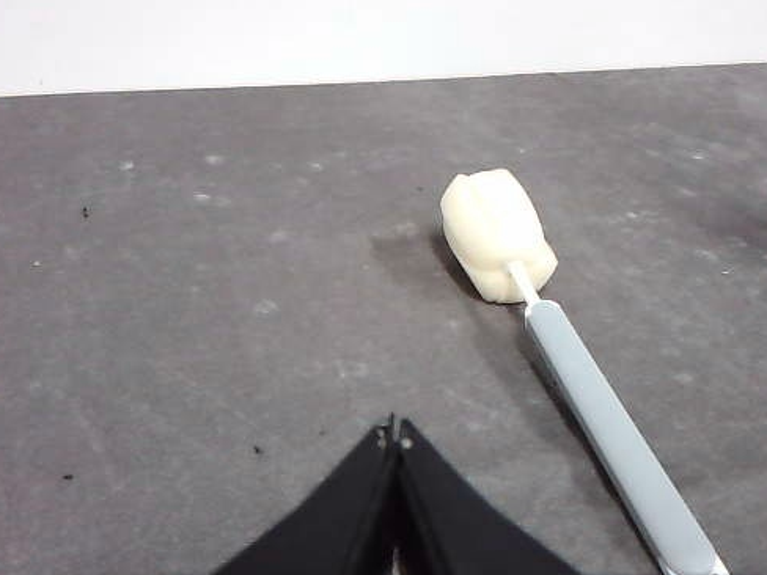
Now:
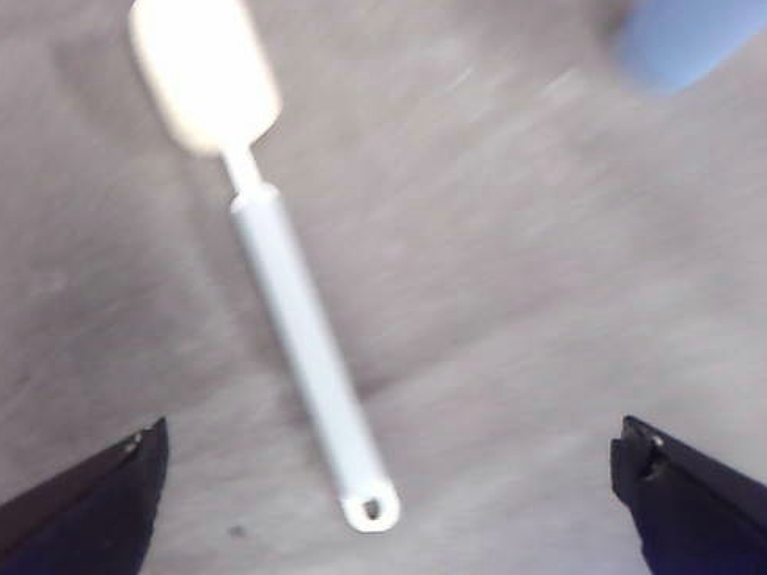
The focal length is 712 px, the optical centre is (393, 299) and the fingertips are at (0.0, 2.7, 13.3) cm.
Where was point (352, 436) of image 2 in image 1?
[675, 509]
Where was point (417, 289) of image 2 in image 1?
[717, 409]
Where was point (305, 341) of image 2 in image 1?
[603, 418]
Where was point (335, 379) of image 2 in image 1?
[641, 452]
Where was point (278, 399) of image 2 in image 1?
[574, 479]
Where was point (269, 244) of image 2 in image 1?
[556, 337]
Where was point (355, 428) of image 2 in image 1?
[674, 498]
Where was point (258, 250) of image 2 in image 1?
[546, 342]
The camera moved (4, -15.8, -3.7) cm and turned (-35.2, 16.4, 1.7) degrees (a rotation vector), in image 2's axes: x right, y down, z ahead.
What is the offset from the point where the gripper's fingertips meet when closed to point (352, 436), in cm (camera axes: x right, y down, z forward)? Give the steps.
Same point in image 1: (675, 509)
Lens distortion: small
Corrected for the turn = (675, 509) rotated by (35.2, -16.4, -1.7) degrees = (454, 50)
Disparity in y = 50 - 436 = -386 px
Pixels from centre = 50 - 299 = -249 px
Depth = (focal length × move down - pixels from centre × move ahead) / disparity = (712 × (-15.8) - (-249) × (-3.7)) / (-386) = (-11249.6 - 921.3) / (-386) = -12170.9 / (-386) = 31.5 cm
Right of the camera = (x - centre x) × depth / focal length = (352 - 393) × 31.5 / 712 = -1.8 cm
Down from the camera = (y - centre y) × depth / focal length = (436 - 299) × 31.5 / 712 = 6.1 cm
Offset = (right, down, depth) - fingertips = (-1.8, 6.1, 31.5) - (0.0, 2.7, 13.3) = (-1.8, 3.4, 18.2) cm
Would closing now pinch that exact spot? no
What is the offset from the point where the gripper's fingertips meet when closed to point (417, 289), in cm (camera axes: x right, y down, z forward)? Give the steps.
Same point in image 1: (717, 409)
Lens distortion: small
Corrected for the turn = (717, 409) rotated by (35.2, -16.4, -1.7) degrees = (505, -55)
Disparity in y = -55 - 289 = -344 px
Pixels from centre = -55 - 299 = -354 px
Depth = (focal length × move down - pixels from centre × move ahead) / disparity = (712 × (-15.8) - (-354) × (-3.7)) / (-344) = (-11249.6 - 1309.8) / (-344) = -12559.4 / (-344) = 36.5 cm
Right of the camera = (x - centre x) × depth / focal length = (417 - 393) × 36.5 / 712 = 1.2 cm
Down from the camera = (y - centre y) × depth / focal length = (289 - 299) × 36.5 / 712 = -0.5 cm
Offset = (right, down, depth) - fingertips = (1.2, -0.5, 36.5) - (0.0, 2.7, 13.3) = (1.2, -3.2, 23.2) cm
Would closing now pinch that exact spot? no
